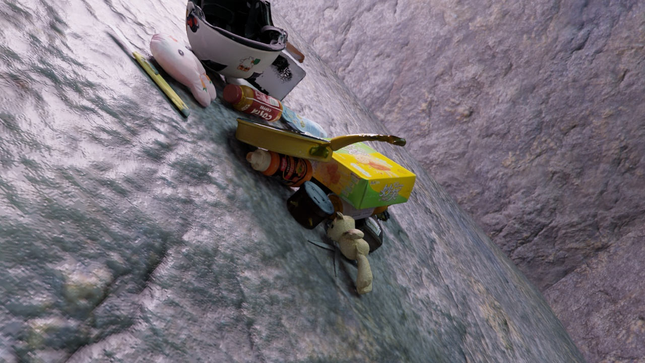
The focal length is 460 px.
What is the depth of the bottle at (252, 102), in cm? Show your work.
Edges: (223, 91), (282, 112)
Actual size ≈ 14.2 cm
Size in the image = √((282 - 223)² + (112 - 91)²) = 63 px
Depth = focal length · actual size / size in the image = 460 · 14.2 / 63 = 103.7 cm
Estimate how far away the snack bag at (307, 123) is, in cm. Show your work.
Edges: (282, 112), (327, 137)
Actual size ≈ 14.5 cm
Size in the image = √((327 - 282)² + (137 - 112)²) = 51 px
Depth = focal length · actual size / size in the image = 460 · 14.5 / 51 = 130.8 cm
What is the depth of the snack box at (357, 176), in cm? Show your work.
Edges: (331, 155), (407, 201)
Actual size ≈ 19.0 cm
Size in the image = √((407 - 331)² + (201 - 155)²) = 89 px
Depth = focal length · actual size / size in the image = 460 · 19.0 / 89 = 98.2 cm
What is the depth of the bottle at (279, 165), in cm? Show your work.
Edges: (246, 159), (312, 174)
Actual size ≈ 13.0 cm
Size in the image = √((312 - 246)² + (174 - 159)²) = 68 px
Depth = focal length · actual size / size in the image = 460 · 13.0 / 68 = 87.9 cm
